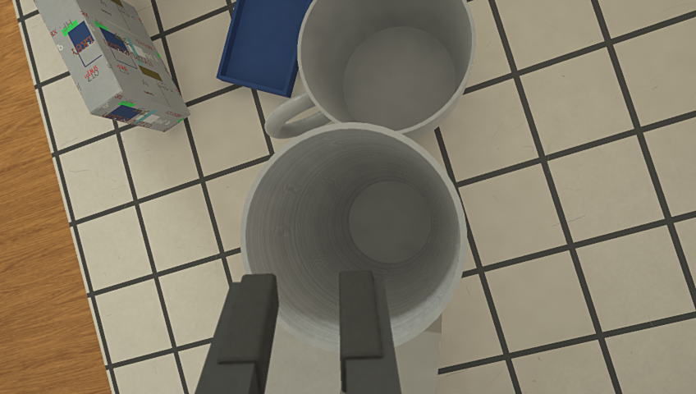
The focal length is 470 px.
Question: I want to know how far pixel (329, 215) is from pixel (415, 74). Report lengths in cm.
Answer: Approx. 11.4 cm

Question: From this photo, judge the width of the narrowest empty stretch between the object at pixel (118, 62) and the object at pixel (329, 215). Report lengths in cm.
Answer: Approx. 13.0 cm

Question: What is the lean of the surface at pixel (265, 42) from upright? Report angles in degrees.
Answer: Approx. 90°

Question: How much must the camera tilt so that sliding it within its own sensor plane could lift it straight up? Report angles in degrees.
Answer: Approx. 78°

